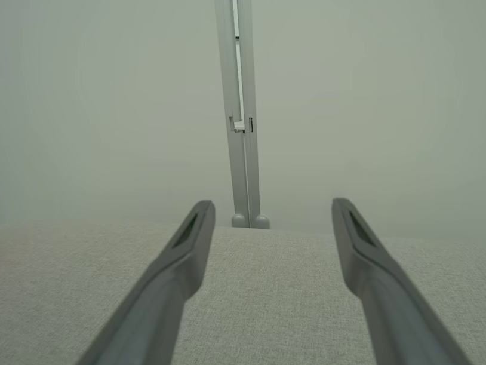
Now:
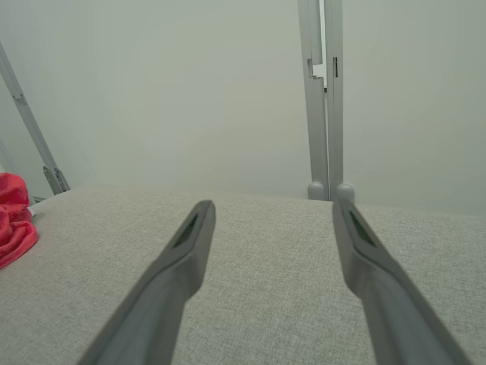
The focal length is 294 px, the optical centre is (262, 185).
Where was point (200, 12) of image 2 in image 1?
[140, 70]
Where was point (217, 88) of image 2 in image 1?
[152, 133]
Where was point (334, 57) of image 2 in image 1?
[250, 116]
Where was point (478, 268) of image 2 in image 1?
[326, 262]
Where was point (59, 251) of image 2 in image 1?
[13, 272]
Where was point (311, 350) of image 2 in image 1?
[219, 314]
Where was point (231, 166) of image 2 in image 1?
[164, 200]
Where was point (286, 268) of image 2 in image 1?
[206, 270]
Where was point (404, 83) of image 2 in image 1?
[300, 138]
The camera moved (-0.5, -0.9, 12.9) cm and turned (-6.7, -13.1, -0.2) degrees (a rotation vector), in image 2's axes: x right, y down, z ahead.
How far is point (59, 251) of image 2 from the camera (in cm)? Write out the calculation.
Match in image 1: (13, 272)
Lens distortion: too large to triangulate
Estimated depth: about 33.1 cm
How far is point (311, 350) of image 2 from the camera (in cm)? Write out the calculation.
Match in image 1: (219, 314)
Lens distortion: small
Without the rotation = (219, 314) rotated by (6.7, 13.1, 0.2) degrees = (287, 274)
Disparity in y = 274 - 350 = -76 px
Pixels from centre = 274 - 185 = 89 px
Depth = (focal length * move down - pixels from centre * move ahead) / disparity = (294 * (-0.9) - 89 * 12.9) / (-76) = (-264.6 - 1148.1) / (-76) = -1412.7 / (-76) = 18.6 cm
